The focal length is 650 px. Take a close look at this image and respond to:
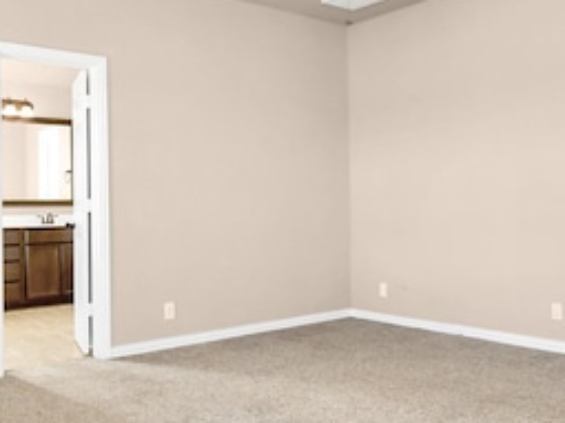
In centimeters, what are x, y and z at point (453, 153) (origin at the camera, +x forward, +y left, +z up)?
(514, -136, 46)

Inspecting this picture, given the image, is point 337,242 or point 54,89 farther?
point 54,89

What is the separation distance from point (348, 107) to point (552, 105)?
2012mm

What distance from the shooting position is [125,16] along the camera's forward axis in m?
4.69

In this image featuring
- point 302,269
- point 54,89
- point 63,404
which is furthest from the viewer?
point 54,89

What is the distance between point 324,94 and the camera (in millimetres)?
5871

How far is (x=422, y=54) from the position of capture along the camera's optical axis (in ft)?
17.6

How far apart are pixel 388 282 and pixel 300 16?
246 cm

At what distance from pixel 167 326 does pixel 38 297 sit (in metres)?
2.63

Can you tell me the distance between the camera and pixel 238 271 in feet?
17.3

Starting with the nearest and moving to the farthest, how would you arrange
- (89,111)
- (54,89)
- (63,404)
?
(63,404) < (89,111) < (54,89)

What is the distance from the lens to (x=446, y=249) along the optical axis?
519 cm

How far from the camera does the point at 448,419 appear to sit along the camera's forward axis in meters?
3.19

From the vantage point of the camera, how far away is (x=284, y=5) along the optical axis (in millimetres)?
5436

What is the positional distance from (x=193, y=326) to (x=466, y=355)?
79.6 inches

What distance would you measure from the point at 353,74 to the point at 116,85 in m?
2.31

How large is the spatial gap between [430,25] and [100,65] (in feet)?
8.64

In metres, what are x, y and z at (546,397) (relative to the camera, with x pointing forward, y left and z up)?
(3.49, -1.42, -1.00)

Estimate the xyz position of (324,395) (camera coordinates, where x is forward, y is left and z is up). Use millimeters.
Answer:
(3645, -239, -1020)

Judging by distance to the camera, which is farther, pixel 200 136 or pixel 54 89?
pixel 54 89

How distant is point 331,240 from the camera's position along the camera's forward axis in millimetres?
5917

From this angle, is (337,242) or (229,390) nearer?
(229,390)

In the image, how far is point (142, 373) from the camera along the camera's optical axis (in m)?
4.19
